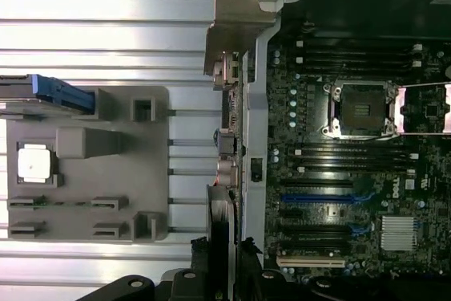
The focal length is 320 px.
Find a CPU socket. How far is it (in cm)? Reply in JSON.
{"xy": [362, 106], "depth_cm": 40.3}
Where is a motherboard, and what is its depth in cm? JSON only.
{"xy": [367, 164], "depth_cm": 40.7}
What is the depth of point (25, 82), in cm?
27.3
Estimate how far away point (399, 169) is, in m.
0.406
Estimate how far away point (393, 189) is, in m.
0.409
